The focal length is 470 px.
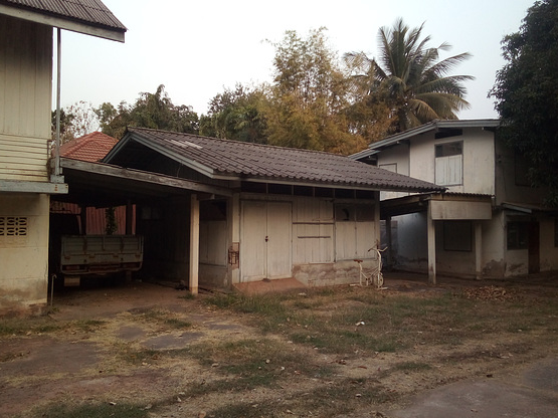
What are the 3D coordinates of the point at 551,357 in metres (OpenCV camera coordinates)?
(3.68, 2.00, 6.32)

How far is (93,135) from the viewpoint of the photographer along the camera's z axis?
863 inches

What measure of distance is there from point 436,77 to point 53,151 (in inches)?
885

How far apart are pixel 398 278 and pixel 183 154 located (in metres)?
8.64

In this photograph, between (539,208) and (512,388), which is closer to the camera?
(512,388)

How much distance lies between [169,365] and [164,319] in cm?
295

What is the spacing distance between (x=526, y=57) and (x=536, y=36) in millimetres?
1014

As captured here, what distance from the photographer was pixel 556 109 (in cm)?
1289

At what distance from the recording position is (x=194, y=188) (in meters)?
10.0

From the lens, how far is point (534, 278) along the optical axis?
15.6 m

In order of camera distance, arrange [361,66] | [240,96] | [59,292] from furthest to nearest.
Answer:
[240,96] > [361,66] > [59,292]

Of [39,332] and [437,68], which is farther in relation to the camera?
[437,68]

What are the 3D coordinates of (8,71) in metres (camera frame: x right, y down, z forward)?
(-4.60, -2.34, 8.15)

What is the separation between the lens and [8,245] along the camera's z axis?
8.20 metres

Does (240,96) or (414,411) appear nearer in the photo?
(414,411)

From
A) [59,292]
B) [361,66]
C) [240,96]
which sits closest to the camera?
[59,292]

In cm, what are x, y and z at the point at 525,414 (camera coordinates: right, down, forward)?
(224, 187, 426)

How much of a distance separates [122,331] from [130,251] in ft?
14.7

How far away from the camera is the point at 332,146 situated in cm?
2468

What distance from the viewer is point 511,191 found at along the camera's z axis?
52.2 ft

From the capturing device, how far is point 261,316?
885 cm

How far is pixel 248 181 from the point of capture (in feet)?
34.4

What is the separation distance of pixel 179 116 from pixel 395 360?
28206mm
